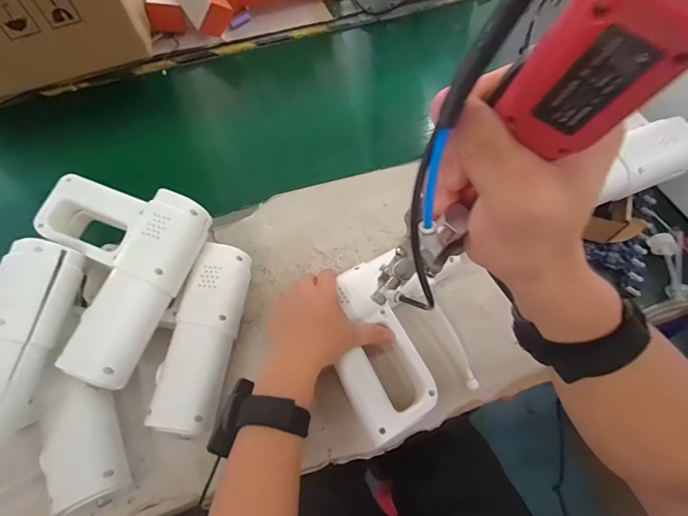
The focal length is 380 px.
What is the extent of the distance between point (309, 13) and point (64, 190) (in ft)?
2.073

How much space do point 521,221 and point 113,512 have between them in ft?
1.564

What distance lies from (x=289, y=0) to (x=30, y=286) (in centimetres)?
77.6

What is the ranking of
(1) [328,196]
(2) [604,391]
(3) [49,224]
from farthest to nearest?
(1) [328,196] → (3) [49,224] → (2) [604,391]

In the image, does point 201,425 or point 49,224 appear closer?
point 201,425

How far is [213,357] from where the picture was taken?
409 mm

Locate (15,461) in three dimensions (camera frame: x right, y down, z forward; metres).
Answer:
(-0.326, 0.201, 0.378)

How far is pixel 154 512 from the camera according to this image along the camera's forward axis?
39.7cm

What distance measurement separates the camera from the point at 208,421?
1.281ft

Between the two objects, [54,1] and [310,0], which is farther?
[310,0]

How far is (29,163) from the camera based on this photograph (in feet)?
2.507

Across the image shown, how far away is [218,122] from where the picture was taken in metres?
0.857

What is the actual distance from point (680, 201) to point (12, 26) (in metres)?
1.031

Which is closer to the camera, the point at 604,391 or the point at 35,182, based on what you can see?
the point at 604,391

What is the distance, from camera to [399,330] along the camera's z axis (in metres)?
0.429

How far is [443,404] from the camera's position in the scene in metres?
0.442

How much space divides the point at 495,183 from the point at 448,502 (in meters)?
0.541

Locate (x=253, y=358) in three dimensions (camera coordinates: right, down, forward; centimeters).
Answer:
(-10.8, 12.0, 45.3)

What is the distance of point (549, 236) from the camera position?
16.8 cm

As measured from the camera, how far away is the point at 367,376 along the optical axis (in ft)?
1.341

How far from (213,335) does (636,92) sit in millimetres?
401

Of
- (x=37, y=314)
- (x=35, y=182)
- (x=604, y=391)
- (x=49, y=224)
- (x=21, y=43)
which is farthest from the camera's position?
(x=35, y=182)

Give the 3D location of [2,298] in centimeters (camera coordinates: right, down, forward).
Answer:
(-33.0, 3.9, 36.8)
